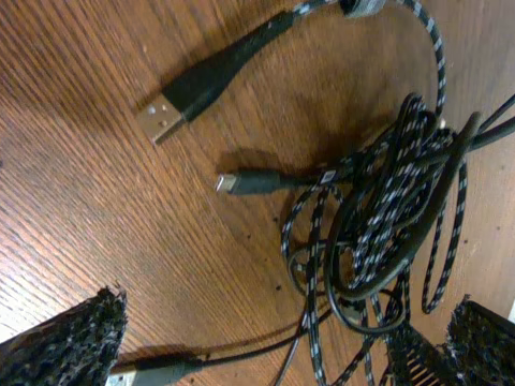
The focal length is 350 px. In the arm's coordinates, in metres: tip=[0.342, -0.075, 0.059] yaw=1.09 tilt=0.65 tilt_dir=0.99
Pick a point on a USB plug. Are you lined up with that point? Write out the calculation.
USB plug: pixel (170, 113)
Spot straight below the gripper: (180, 198)
Error right in the picture ≈ 0.002 m
Error up in the picture ≈ 0.038 m
Picture right, in the arm's axes = (cos(yaw), sin(yaw)) = (cos(1.09), sin(1.09)) = (0.462, 0.887)
Picture up, in the arm's axes = (-sin(yaw), cos(yaw)) = (-0.887, 0.462)
Move = error right · picture right + error up · picture up = 0.002 · (0.462, 0.887) + 0.038 · (-0.887, 0.462) = (-0.033, 0.019) m
Target = tip + move = (0.342, -0.075) + (-0.033, 0.019) = (0.309, -0.056) m
Length of the move = √((-0.033)² + 0.019²) = 0.038 m
Lined up (within 0.02 m)? 0.038 ≥ 0.02, so no
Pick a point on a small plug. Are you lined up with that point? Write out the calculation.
Small plug: pixel (235, 184)
Spot straight below the gripper: (180, 198)
Error right in the picture ≈ 0.026 m
Error up in the picture ≈ 0.000 m
Picture right, in the arm's axes = (cos(yaw), sin(yaw)) = (cos(1.09), sin(1.09)) = (0.462, 0.887)
Picture up, in the arm's axes = (-sin(yaw), cos(yaw)) = (-0.887, 0.462)
Move = error right · picture right + error up · picture up = 0.026 · (0.462, 0.887) + 0.000 · (-0.887, 0.462) = (0.012, 0.023) m
Target = tip + move = (0.342, -0.075) + (0.012, 0.023) = (0.354, -0.052) m
Length of the move = √(0.012² + 0.023²) = 0.026 m
Lined up (within 0.02 m)? 0.026 ≥ 0.02, so no
